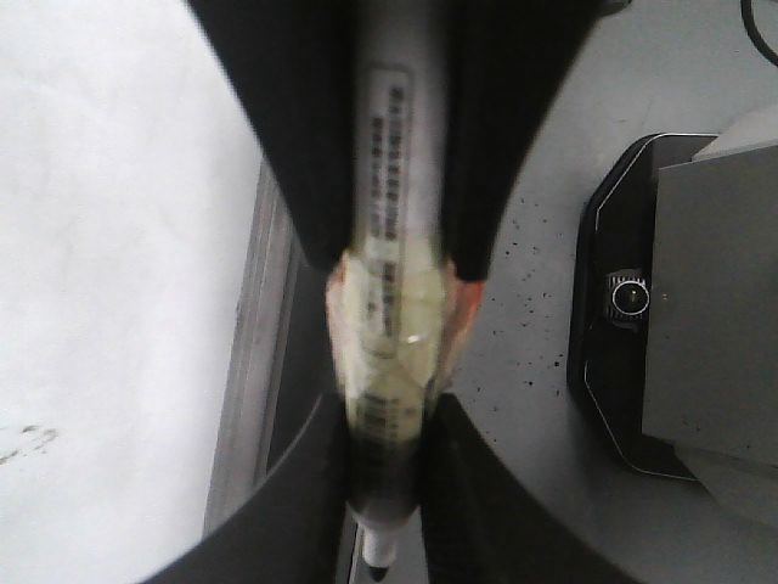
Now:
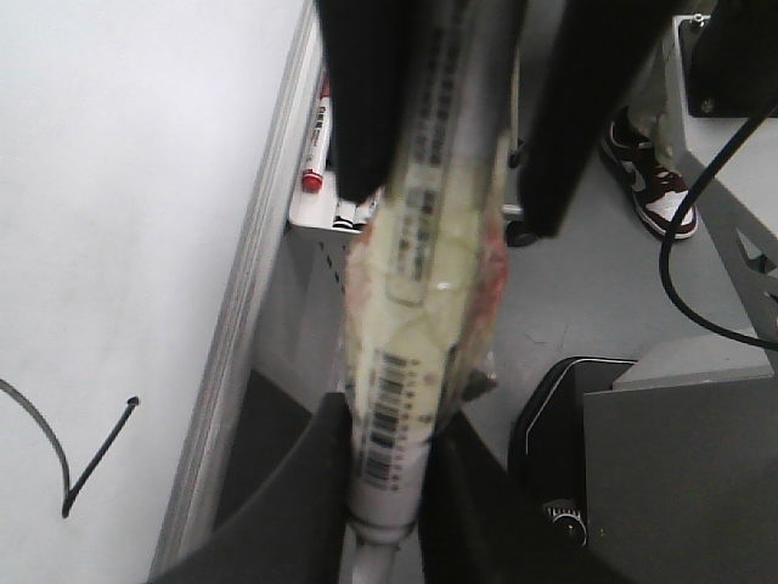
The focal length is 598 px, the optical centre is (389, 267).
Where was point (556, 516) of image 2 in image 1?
[619, 284]
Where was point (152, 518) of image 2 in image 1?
[241, 238]
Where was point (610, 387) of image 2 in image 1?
[690, 159]
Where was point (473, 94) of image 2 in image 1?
moved
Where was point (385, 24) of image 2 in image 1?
moved
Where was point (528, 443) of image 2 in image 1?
[598, 220]
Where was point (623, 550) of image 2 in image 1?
[682, 308]
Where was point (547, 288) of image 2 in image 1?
[632, 61]
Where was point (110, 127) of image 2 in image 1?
out of view
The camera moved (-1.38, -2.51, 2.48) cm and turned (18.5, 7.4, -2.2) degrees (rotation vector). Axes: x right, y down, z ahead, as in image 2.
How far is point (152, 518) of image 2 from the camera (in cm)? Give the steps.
Same point in image 1: (241, 238)
Lens distortion: small
With the camera's turn undone = (241, 238) rotated by (-18.5, -7.4, 2.2) degrees = (145, 431)
Parallax in y = 431 − 518 = -87 px
Pixels from centre = 431 − 267 = 164 px
Depth = (focal length × move down − pixels from centre × move ahead) ÷ parallax = (598 × (-2.51) − 164 × 2.48) ÷ (-87) = (-1500.98 − 406.72) ÷ (-87) = -1907.7 ÷ (-87) = 21.9 cm
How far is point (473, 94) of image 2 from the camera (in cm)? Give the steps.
Same point in image 1: it moved, so can't triangulate
Depth ≈ 7.5 cm
